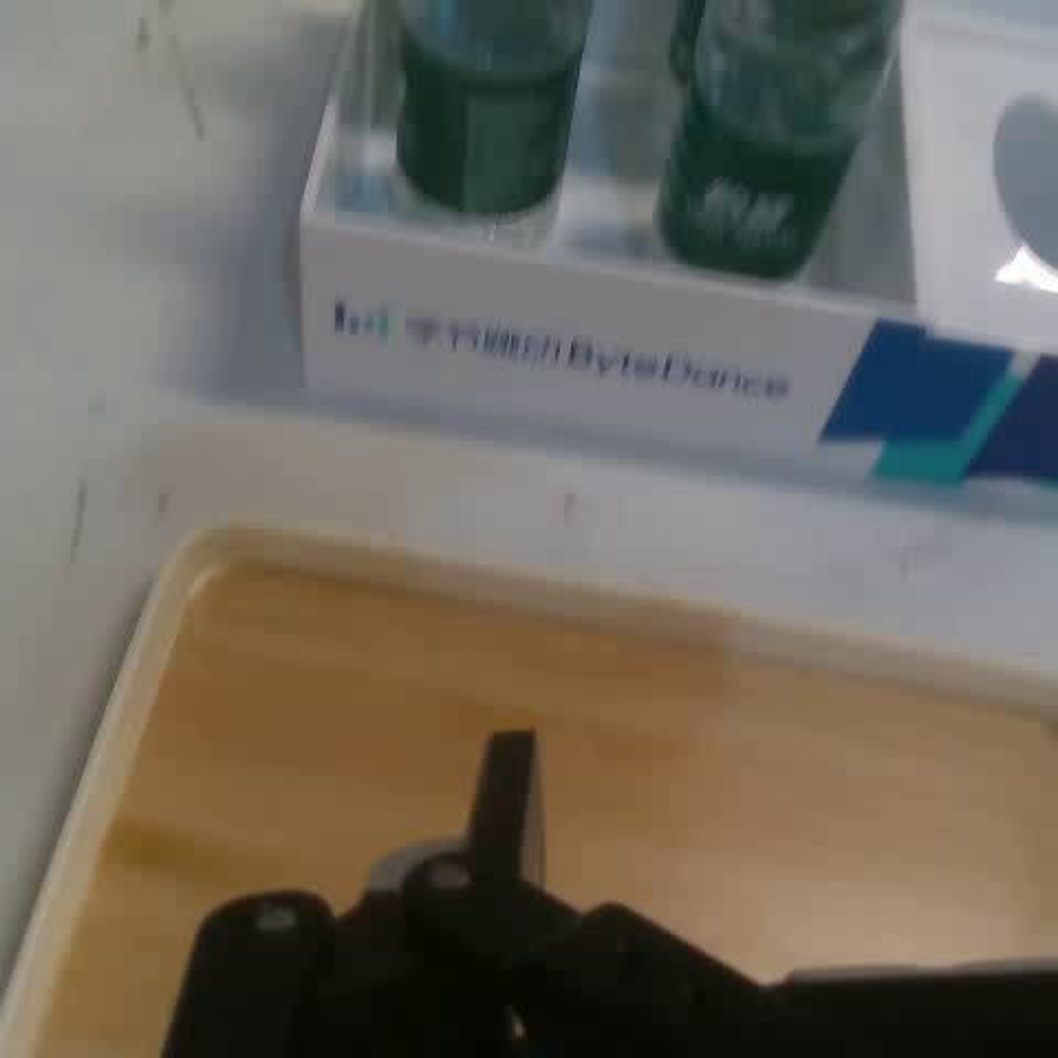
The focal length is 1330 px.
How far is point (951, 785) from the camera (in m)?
0.417
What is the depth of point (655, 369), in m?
0.439
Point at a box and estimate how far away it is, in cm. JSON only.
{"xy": [854, 373], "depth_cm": 43.6}
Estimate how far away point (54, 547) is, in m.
0.409
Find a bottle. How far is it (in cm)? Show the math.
Position in the image: (490, 67)
Edges: (399, 118), (569, 122)
Apparent size = sqrt((569 - 399)^2 + (122 - 118)^2) = 170 px
Physical size: about 5.6 cm
Depth = focal length * physical size / apparent size = 1330 * 5.6 / 170 = 43.8 cm
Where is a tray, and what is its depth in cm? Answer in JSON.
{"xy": [893, 805], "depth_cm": 41.0}
